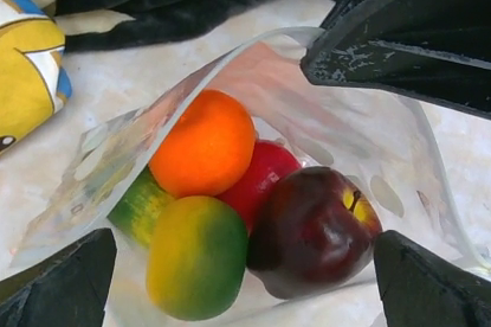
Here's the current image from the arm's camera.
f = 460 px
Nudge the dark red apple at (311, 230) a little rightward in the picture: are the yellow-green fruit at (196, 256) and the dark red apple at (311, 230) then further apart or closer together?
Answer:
further apart
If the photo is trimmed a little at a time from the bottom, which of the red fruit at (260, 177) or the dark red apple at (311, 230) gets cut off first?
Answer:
the dark red apple
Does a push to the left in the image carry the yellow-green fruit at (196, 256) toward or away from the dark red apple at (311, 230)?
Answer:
away from
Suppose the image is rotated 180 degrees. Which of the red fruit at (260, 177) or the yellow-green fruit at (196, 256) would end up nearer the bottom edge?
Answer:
the red fruit
